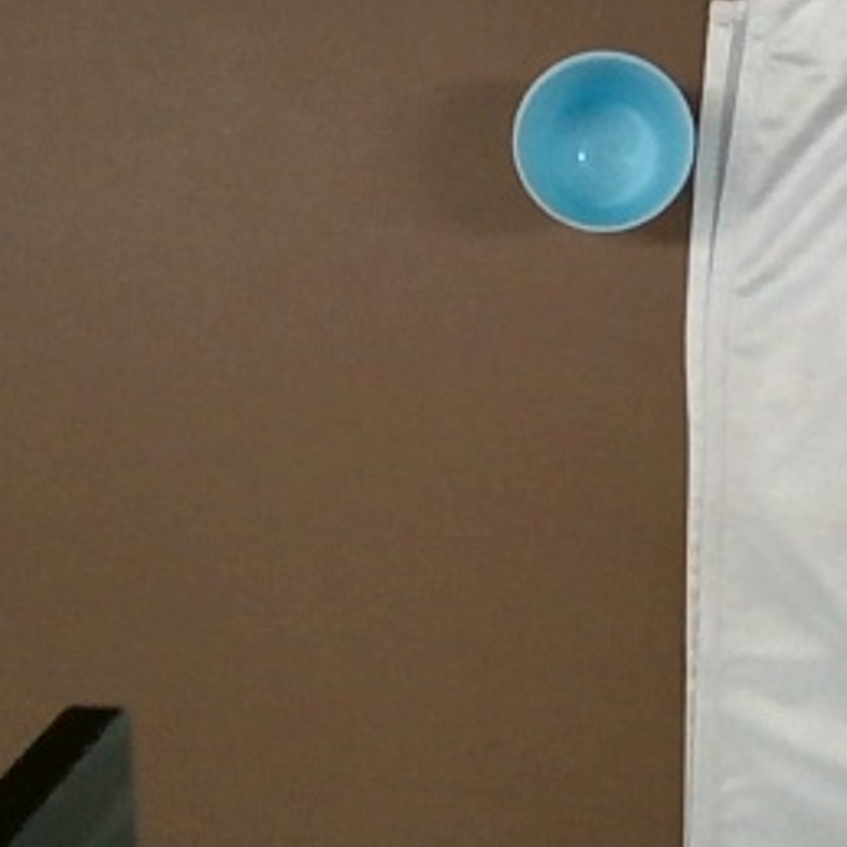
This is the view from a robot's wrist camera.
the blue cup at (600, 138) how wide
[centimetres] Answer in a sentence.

The blue cup at (600, 138) measures 8 centimetres across.

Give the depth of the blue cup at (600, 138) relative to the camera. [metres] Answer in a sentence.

The blue cup at (600, 138) appears at a camera distance of 0.61 metres.

